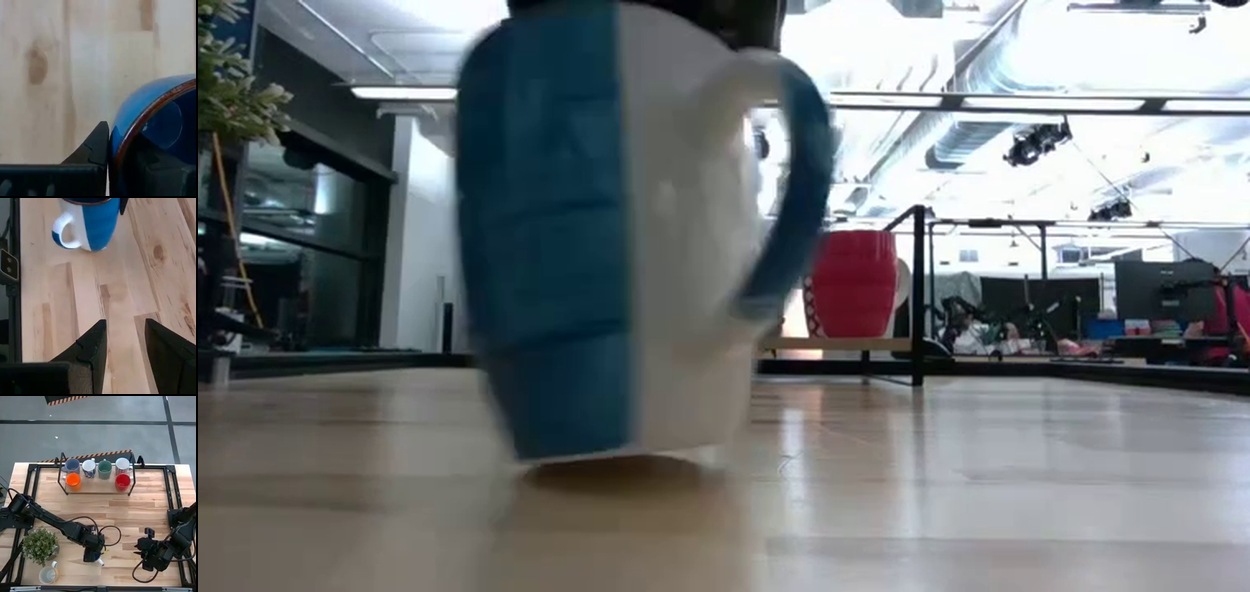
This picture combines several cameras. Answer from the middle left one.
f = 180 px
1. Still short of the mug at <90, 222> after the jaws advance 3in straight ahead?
Yep
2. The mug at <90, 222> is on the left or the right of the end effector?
Left, as far as I can tell.
